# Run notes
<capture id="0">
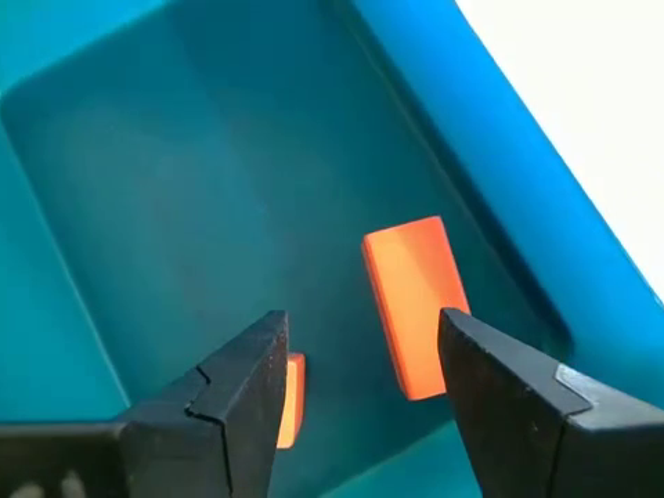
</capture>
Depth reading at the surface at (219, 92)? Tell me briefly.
It's roughly 0.209 m from the lens.
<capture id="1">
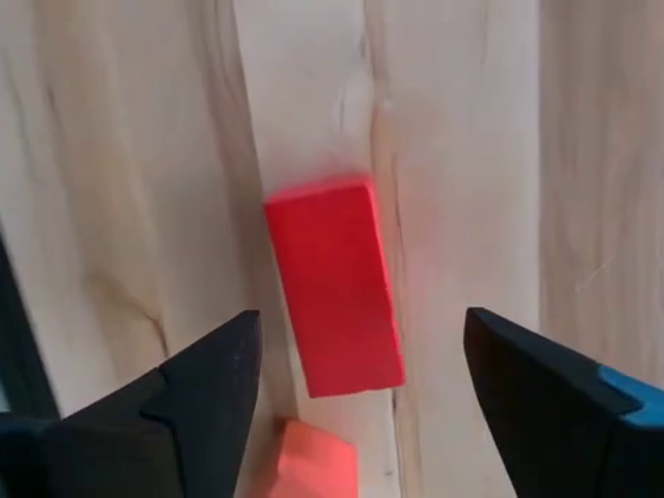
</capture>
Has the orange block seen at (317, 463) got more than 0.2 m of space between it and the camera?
nope
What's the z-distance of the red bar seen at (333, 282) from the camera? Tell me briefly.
I'd estimate 0.127 m.
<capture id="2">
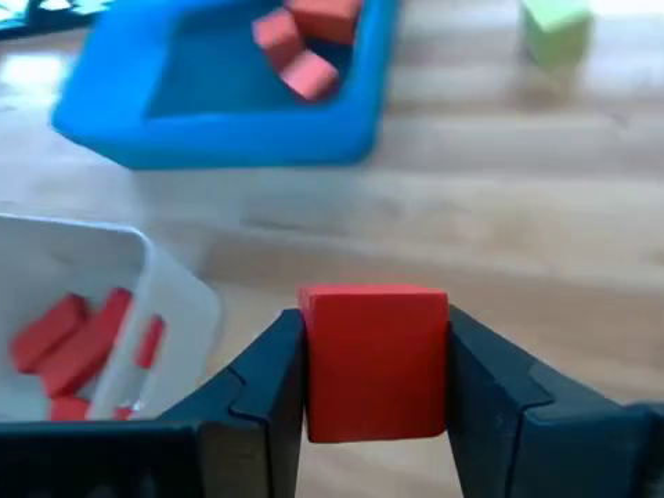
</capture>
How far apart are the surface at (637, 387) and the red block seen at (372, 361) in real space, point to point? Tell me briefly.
Roughly 0.182 m in a straight line.
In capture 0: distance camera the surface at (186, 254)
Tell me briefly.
Roughly 0.198 m from the viewpoint.
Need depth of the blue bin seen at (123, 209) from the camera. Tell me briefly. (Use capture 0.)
The depth is 0.201 m.
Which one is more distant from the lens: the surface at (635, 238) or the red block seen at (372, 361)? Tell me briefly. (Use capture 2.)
The surface at (635, 238), it's more distant.
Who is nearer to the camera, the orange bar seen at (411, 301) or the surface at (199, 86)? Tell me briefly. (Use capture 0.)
Going with the orange bar seen at (411, 301).
